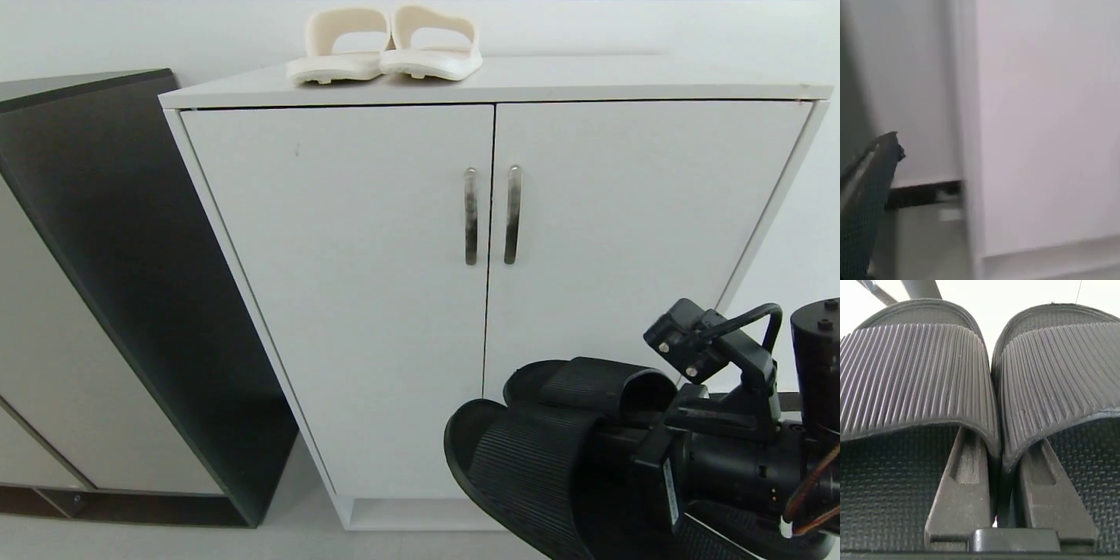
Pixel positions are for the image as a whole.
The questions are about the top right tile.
What's the distance to the point at 849,141 from the camera position? 0.500 meters, roughly.
What's the range from the camera to the point at 998,237? Its depth is about 0.546 meters.
How far is the point at 1069,152 from me, looking through this camera? It's 0.442 meters away.
At what distance from the camera does the point at 1035,239 appear? 0.565 meters or so.
Please identify which of the point at 879,1 and the point at 1068,250 is nearest the camera. The point at 879,1 is closer.
Say whether the point at 1063,277 is located less than 0.5 meters from the camera that shot this. No.
Now find how far the point at 1063,277 is from the point at 998,237. That's roughly 0.219 meters.
